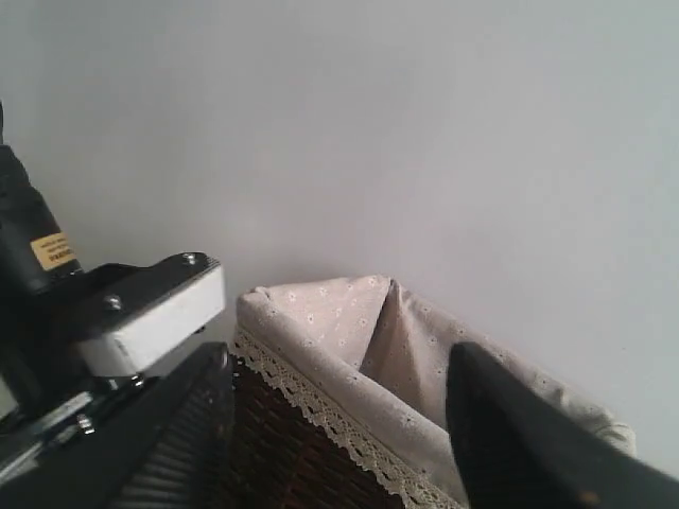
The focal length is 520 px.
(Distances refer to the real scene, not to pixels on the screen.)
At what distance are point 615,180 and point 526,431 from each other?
504 millimetres

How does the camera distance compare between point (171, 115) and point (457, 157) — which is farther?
point (171, 115)

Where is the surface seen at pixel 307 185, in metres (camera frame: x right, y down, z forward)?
(-0.040, -0.067, 0.710)

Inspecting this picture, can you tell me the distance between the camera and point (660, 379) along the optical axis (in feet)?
1.655

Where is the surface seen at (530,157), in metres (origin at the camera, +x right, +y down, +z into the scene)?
(0.205, -0.081, 0.554)

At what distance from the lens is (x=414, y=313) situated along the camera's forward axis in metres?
0.600

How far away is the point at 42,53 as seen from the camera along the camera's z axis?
3.406 feet

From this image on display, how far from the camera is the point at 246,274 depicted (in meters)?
0.776

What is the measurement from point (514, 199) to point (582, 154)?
0.080m

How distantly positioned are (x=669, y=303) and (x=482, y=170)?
0.222 m

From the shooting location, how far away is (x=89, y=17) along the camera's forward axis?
0.952 m

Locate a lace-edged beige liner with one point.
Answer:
(351, 319)

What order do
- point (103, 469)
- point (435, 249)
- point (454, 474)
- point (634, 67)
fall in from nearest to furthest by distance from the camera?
point (103, 469) → point (454, 474) → point (634, 67) → point (435, 249)

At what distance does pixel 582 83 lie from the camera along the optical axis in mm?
525

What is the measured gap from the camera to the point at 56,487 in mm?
64

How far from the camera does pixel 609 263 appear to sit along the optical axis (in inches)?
20.51

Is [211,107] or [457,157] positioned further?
[211,107]

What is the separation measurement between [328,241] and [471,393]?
23.46 inches
